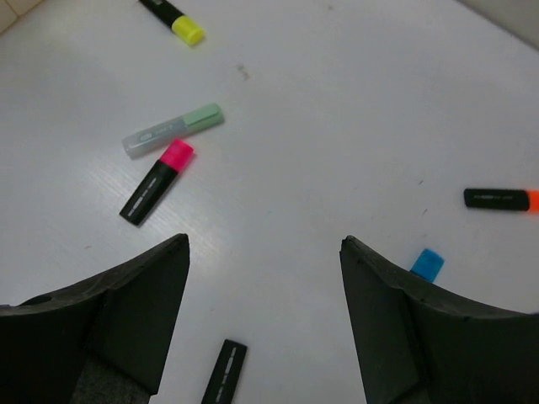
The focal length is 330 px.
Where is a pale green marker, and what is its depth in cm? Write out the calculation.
Pixel: (172, 130)
Edge pixels: (124, 150), (221, 111)
Apparent span = √((221 − 124)² + (150 − 111)²) = 105 px
True span ≈ 11.8 cm
Depth = focal length × true span ÷ apparent span = 330 × 11.8 ÷ 105 = 37.1 cm
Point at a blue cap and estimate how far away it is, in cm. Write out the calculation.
Pixel: (428, 264)
Edge pixels: (417, 258), (439, 271)
Apparent span = √((439 − 417)² + (271 − 258)²) = 26 px
True span ≈ 2.6 cm
Depth = focal length × true span ÷ apparent span = 330 × 2.6 ÷ 26 = 33.0 cm
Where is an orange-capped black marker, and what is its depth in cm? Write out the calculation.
Pixel: (500, 199)
Edge pixels: (500, 210), (501, 189)
Apparent span = √((501 − 500)² + (210 − 189)²) = 21 px
True span ≈ 2.5 cm
Depth = focal length × true span ÷ apparent span = 330 × 2.5 ÷ 21 = 39.3 cm
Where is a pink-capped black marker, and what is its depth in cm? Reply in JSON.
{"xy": [155, 181], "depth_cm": 35.5}
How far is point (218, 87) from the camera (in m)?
0.41
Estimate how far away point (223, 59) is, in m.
0.42
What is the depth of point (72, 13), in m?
0.42
